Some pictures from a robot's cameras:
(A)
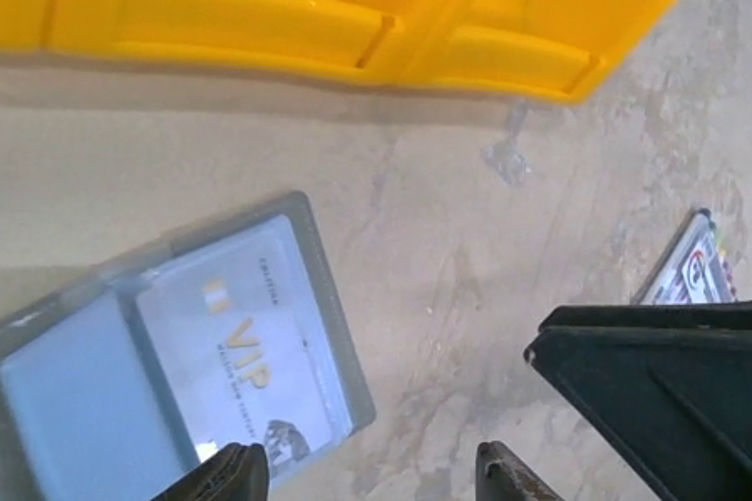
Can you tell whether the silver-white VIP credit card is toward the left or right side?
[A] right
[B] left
B
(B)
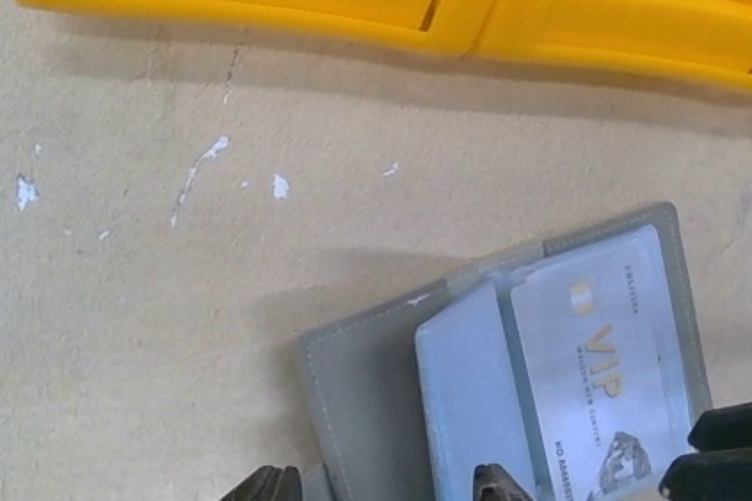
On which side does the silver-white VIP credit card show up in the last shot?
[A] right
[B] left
A
